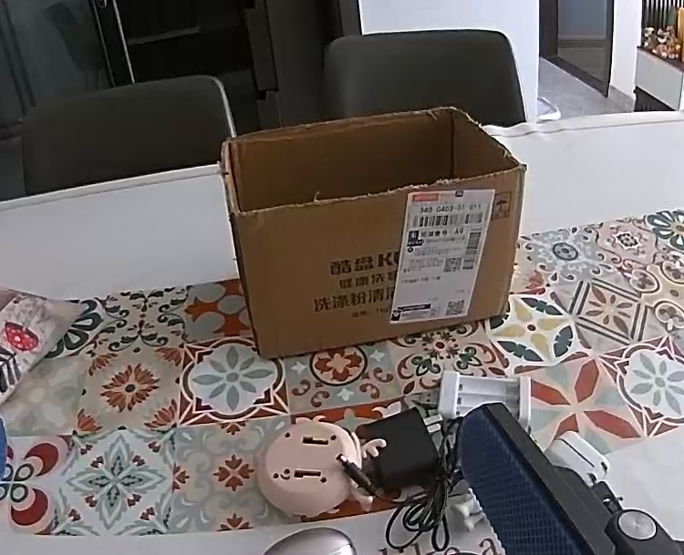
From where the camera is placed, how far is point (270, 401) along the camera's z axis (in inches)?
17.97

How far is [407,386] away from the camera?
1.514 feet

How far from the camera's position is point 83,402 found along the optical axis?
1.493 feet

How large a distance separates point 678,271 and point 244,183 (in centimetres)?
48.7

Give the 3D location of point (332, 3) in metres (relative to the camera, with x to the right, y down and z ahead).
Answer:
(-0.002, -0.801, 1.514)

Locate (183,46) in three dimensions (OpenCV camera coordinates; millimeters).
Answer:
(-946, -1440, 3179)

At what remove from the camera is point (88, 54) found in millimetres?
1506

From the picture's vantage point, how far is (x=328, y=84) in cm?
99.5

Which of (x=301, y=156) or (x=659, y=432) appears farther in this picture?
(x=301, y=156)

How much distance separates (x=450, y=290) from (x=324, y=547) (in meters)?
0.249

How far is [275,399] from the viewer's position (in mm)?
458

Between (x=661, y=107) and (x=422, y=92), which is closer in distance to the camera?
(x=422, y=92)

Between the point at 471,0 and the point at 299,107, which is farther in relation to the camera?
the point at 299,107

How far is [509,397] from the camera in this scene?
1.417 feet

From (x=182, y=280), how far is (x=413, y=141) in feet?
0.940

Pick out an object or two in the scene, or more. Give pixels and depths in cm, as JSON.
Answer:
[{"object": "pink round gadget", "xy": [305, 468], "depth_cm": 36.3}, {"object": "open cardboard box", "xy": [377, 231], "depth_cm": 43.1}]

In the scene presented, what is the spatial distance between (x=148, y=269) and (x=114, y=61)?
3.998ft

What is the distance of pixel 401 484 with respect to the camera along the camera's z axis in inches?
14.71
